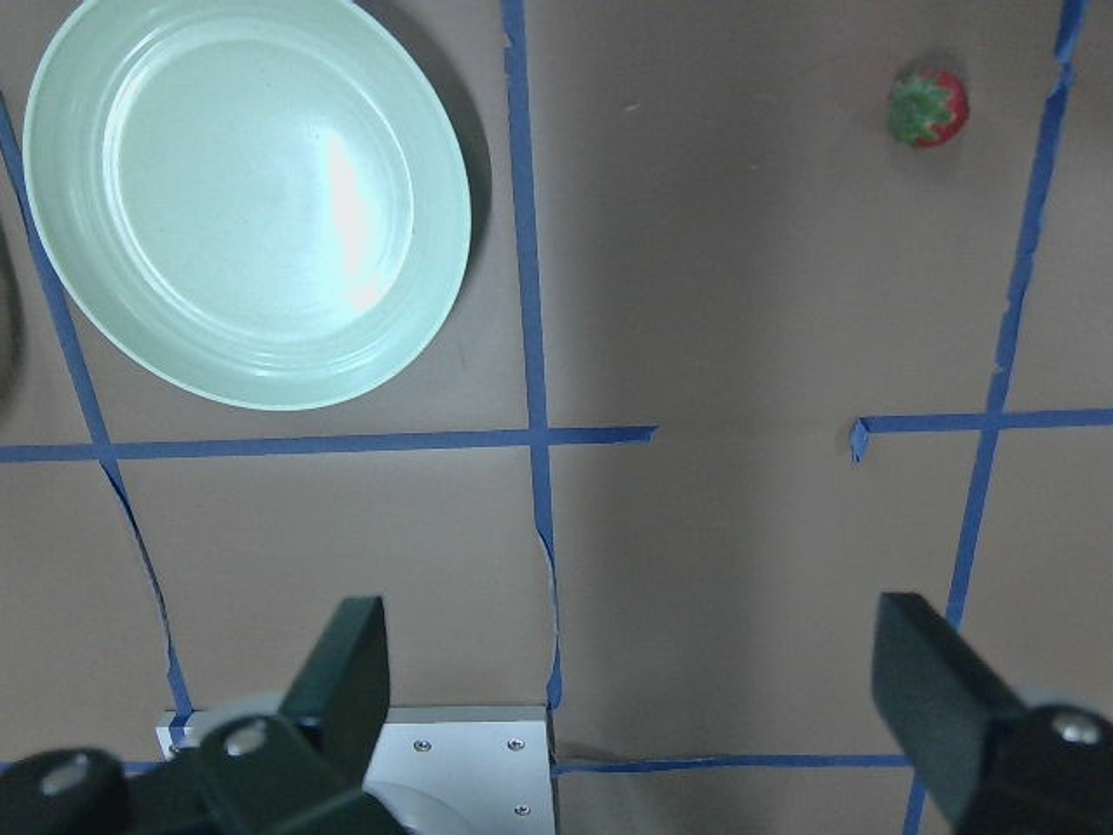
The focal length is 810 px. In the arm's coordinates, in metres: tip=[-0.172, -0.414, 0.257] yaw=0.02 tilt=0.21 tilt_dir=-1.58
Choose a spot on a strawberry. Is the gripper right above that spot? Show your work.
Strawberry: pixel (929, 108)
Where the gripper would land: (607, 278)
Error right in the picture: about 0.133 m
Error up in the picture: about 0.077 m
Picture right, in the arm's axes = (cos(yaw), sin(yaw)) = (cos(0.02), sin(0.02)) = (1.000, 0.020)
Picture up, in the arm's axes = (-sin(yaw), cos(yaw)) = (-0.020, 1.000)
Move = error right * picture right + error up * picture up = 0.133 * (1.000, 0.020) + 0.077 * (-0.020, 1.000) = (0.131, 0.080) m
Target = tip + move = (-0.172, -0.414) + (0.131, 0.080) = (-0.041, -0.334) m
Length of the move = sqrt(0.131^2 + 0.080^2) = 0.153 m
Lined up (within 0.02 m)? 0.153 >= 0.02, so no
